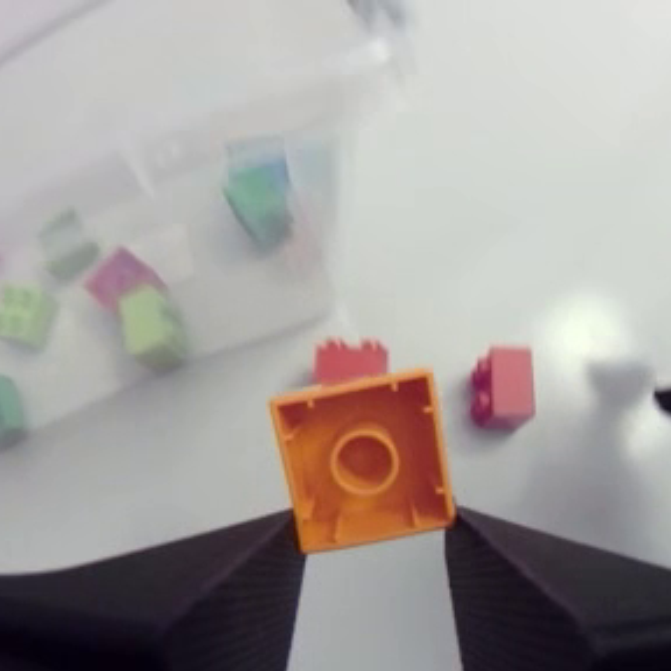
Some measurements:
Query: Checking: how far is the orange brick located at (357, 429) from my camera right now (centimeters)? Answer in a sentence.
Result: The distance from the camera to the orange brick located at (357, 429) is 10.5 cm.
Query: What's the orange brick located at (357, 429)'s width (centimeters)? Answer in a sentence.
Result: For the orange brick located at (357, 429), the width is 3.2 cm.
